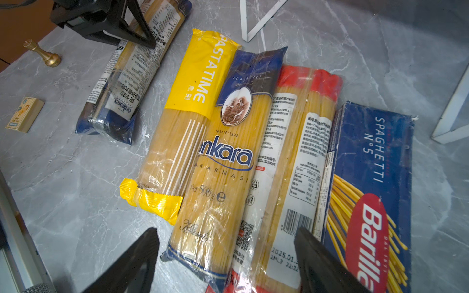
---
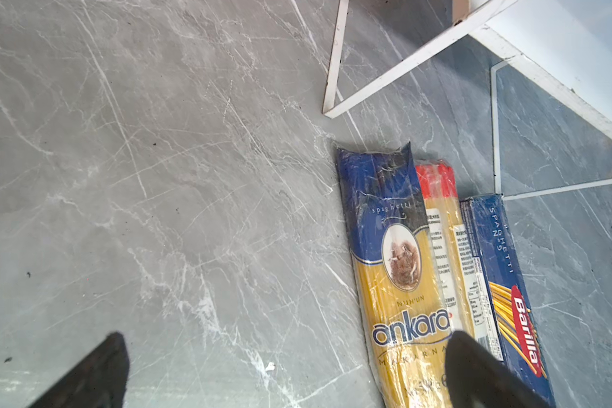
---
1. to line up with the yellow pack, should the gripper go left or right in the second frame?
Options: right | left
right
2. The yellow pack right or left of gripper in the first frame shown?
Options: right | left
left
